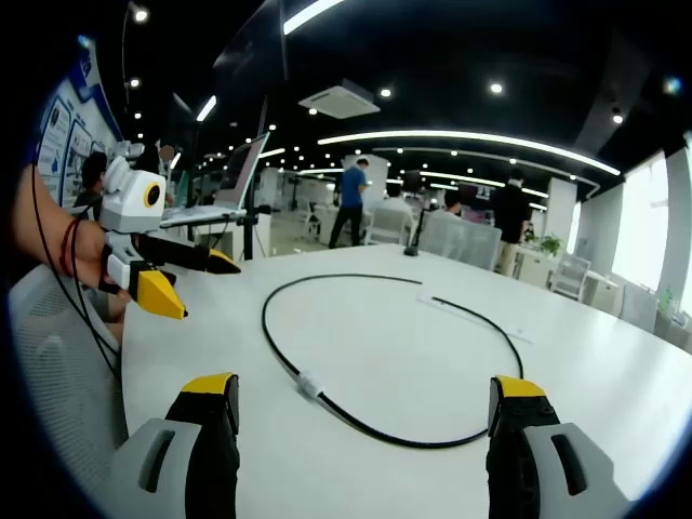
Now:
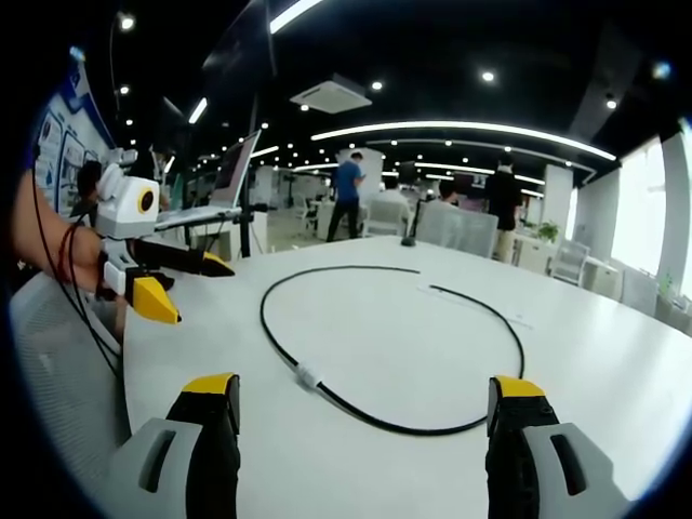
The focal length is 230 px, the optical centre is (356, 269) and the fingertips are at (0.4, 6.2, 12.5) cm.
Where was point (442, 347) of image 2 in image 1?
[443, 360]
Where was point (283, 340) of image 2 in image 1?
[285, 347]
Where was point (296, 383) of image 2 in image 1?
[297, 392]
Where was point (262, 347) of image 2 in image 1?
[263, 353]
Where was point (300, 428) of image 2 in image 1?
[299, 437]
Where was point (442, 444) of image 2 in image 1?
[441, 458]
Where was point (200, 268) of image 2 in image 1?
[206, 265]
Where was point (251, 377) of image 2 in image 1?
[251, 383]
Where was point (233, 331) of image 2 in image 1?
[234, 333]
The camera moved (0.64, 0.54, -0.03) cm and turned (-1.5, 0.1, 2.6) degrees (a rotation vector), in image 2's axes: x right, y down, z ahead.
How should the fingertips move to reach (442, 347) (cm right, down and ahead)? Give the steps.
In image 1: (443, 360)
Lens distortion: too large to triangulate
Estimated depth ~ 31.1 cm
Right of the camera ~ 12.8 cm
Down from the camera ~ 11.6 cm
From the fingertips = (right, down, depth) - fingertips = (12.8, 11.6, 31.1) - (0.4, 6.2, 12.5) = (12.4, 5.4, 18.6) cm
Is that point where the fingertips would close? no
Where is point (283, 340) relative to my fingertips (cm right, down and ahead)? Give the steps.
In image 1: (285, 347)
Lens distortion: small
With the camera's turn undone = (285, 347) rotated by (1.5, -0.1, -2.6) degrees = (289, 343)
Disparity in x = 289 - 283 = 6 px, too small to triangulate
Estimated depth ~ 30.0 cm
Right of the camera ~ -10.2 cm
Down from the camera ~ 9.9 cm
From the fingertips = (right, down, depth) - fingertips = (-10.2, 9.9, 30.0) - (0.4, 6.2, 12.5) = (-10.6, 3.7, 17.5) cm
Is that point where the fingertips would close? no
